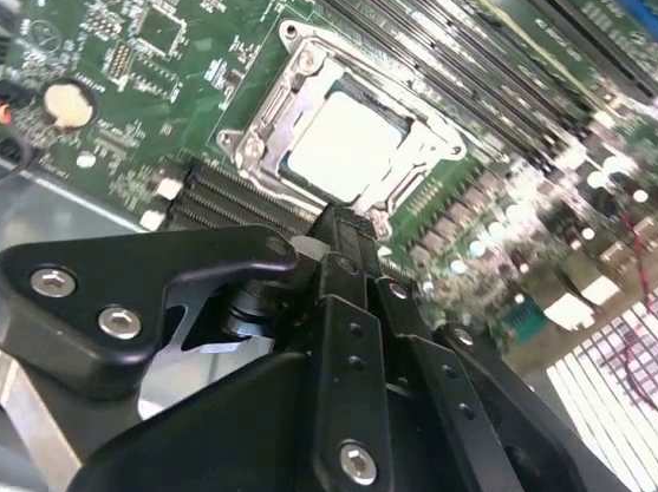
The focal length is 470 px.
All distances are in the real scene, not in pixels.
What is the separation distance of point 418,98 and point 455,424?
6.59 inches

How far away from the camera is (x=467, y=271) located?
0.274 metres

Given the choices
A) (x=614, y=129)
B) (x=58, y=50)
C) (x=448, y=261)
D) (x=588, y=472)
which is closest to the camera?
(x=588, y=472)

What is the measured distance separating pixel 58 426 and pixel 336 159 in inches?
7.01

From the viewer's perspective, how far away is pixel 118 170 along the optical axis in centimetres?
22.9

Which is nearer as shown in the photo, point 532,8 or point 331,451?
point 331,451

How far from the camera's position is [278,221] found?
248 millimetres

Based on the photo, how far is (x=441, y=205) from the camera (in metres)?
0.248

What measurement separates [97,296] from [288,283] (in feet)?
0.161

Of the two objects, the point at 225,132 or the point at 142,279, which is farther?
the point at 225,132

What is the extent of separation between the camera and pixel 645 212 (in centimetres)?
24.5

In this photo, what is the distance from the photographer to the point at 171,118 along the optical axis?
0.710 feet

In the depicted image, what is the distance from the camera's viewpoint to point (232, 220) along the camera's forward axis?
0.805 ft

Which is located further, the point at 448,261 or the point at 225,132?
the point at 448,261

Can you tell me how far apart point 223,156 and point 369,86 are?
0.076 meters

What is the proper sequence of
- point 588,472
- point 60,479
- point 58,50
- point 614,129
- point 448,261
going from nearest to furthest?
point 60,479, point 588,472, point 58,50, point 614,129, point 448,261

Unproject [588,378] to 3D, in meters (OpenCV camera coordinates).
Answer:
(0.136, 0.069, 0.246)

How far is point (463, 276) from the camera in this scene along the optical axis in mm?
277

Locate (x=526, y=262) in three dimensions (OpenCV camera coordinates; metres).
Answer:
(0.110, 0.009, 0.265)

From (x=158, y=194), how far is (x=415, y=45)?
13.4 centimetres

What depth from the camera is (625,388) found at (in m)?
0.228

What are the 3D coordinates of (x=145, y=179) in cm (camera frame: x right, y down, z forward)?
(-9.2, -3.3, 23.3)

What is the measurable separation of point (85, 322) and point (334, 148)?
167mm
